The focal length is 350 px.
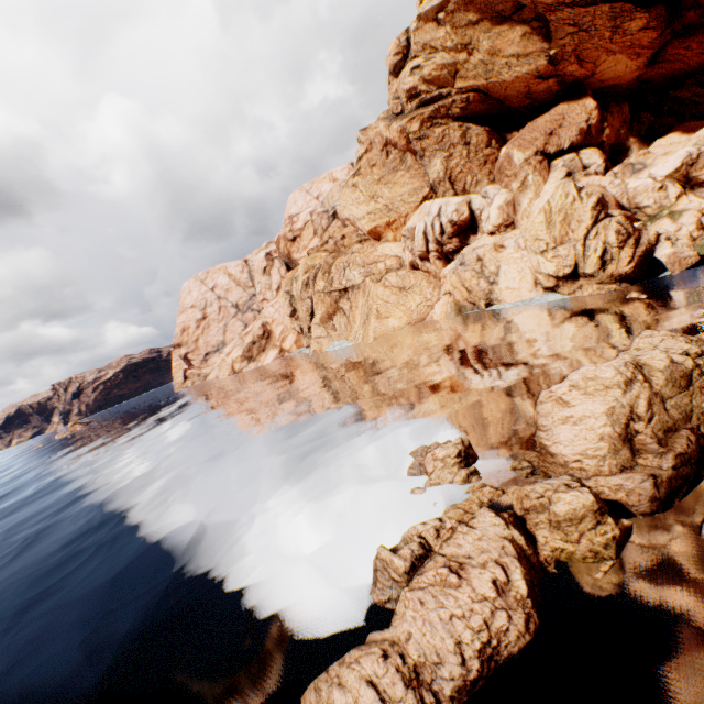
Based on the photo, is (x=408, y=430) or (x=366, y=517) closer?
(x=366, y=517)

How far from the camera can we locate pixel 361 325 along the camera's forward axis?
48.8 metres

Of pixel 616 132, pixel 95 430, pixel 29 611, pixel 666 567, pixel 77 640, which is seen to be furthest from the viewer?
pixel 95 430

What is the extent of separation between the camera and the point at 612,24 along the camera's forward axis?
89.3 ft

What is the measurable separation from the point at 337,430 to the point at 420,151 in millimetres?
41490

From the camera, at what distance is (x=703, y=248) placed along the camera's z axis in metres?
23.9

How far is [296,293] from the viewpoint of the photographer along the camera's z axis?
193ft

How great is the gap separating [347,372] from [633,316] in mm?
21025

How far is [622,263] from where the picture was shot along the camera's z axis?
2348 centimetres

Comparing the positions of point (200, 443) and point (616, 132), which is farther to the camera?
point (616, 132)

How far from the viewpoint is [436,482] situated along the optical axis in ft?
36.9

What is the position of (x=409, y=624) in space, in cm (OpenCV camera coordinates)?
(107, 502, 649)

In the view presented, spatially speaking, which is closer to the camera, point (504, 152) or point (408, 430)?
point (408, 430)

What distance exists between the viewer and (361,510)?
11.5 m

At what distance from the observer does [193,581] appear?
11.2 metres

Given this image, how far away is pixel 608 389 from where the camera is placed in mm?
8602

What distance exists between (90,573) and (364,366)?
22.5 metres

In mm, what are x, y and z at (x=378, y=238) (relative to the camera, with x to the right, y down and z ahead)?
(4309, -18203, 56281)

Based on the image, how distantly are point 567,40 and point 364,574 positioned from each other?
42.5m

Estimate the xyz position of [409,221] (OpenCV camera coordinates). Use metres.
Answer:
(7.65, -17.28, 46.66)

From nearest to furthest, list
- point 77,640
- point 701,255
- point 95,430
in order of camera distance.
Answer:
point 77,640 → point 701,255 → point 95,430

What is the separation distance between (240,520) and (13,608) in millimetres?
9734

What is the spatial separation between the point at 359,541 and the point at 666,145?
42908 mm
